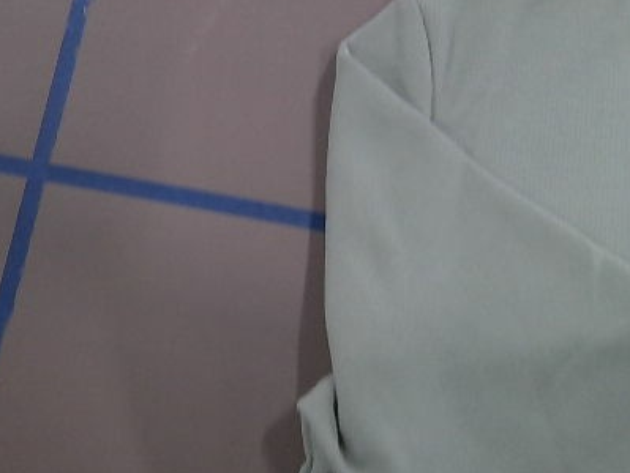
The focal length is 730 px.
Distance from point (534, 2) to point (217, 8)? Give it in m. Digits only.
0.172
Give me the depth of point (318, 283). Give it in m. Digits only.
0.370
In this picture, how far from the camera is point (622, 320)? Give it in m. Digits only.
0.375
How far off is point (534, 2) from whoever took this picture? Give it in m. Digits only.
0.419
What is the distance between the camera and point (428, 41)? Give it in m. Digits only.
0.407
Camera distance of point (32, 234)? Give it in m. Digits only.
0.363
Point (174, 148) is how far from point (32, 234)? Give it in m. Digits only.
0.085
